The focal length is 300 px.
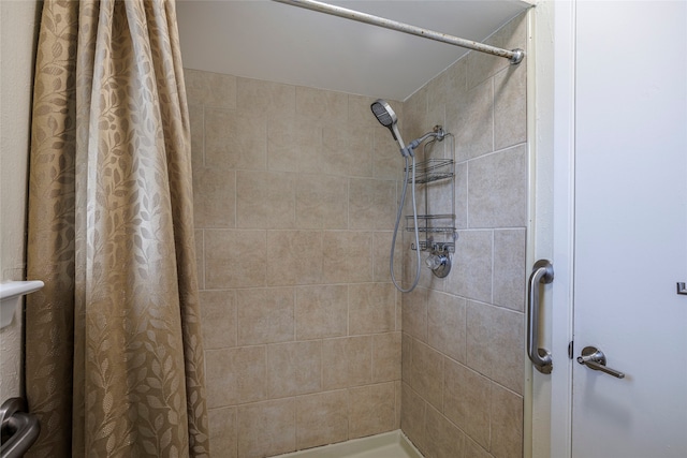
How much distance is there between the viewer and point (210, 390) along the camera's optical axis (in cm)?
144

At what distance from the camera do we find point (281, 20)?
111 centimetres

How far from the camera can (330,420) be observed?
1.63m

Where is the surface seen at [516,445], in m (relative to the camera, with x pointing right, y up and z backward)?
(0.59, -0.73, -1.03)

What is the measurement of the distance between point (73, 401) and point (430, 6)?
148 cm

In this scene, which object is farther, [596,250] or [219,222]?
[219,222]

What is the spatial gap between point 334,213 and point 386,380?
100 cm

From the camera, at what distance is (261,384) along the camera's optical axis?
5.00 ft

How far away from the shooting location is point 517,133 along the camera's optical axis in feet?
3.40

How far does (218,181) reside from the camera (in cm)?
147

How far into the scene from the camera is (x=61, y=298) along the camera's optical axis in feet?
2.15

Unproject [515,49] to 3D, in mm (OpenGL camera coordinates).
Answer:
(591, 615, -1041)

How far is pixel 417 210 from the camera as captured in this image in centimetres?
161

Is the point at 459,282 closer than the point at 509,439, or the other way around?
the point at 509,439

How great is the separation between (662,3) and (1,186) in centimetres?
141

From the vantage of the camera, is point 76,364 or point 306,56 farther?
point 306,56

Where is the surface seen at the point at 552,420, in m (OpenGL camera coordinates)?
(0.63, -0.58, -0.92)

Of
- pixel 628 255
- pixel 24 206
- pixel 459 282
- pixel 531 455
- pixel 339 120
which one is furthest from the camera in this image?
pixel 339 120

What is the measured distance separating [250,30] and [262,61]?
215mm

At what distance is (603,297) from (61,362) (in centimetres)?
132

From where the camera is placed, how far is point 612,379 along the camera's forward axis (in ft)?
2.57

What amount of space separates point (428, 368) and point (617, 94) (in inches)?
51.1

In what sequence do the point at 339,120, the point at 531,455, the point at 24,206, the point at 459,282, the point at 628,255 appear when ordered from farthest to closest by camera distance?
the point at 339,120 → the point at 459,282 → the point at 531,455 → the point at 628,255 → the point at 24,206
